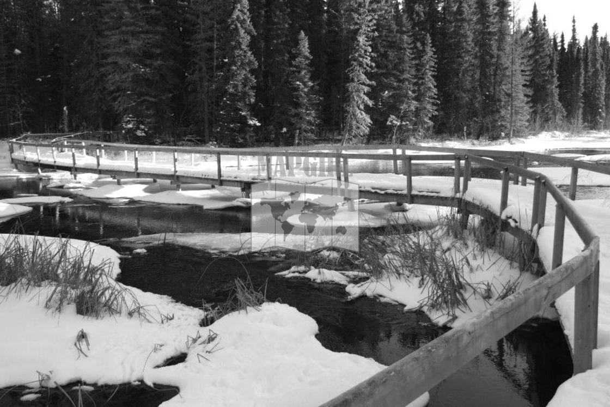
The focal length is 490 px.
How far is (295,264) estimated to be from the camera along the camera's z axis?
798 cm

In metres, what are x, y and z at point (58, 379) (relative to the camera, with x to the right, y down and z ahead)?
(-2.24, 1.60, 4.41)

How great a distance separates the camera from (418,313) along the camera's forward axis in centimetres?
611

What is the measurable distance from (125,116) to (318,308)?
29.0 m

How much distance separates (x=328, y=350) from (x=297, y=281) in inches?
92.0

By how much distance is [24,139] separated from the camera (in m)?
34.2

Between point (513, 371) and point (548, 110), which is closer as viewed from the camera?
point (513, 371)

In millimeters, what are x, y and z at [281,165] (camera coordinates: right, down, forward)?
(-834, -1354, 17531)

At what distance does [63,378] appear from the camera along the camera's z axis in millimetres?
4418

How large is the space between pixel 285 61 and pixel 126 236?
29279mm

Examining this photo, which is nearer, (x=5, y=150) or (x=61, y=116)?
(x=5, y=150)

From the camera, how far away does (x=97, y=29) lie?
36562mm

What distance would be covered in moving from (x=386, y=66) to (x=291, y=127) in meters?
10.1

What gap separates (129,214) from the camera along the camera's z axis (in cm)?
1345

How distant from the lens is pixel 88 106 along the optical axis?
38.9 m

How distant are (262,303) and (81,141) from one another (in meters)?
29.9

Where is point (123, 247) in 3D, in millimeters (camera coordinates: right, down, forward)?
(-3640, 873, 9750)

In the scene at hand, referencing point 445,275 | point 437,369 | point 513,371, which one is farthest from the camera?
point 445,275

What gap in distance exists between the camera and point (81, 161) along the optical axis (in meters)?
22.2

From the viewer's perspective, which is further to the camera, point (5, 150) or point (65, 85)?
point (65, 85)

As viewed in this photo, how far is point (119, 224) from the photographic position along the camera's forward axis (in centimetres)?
1215

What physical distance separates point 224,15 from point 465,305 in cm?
3262

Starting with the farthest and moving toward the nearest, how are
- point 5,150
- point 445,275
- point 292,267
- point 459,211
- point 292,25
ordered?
1. point 292,25
2. point 5,150
3. point 459,211
4. point 292,267
5. point 445,275
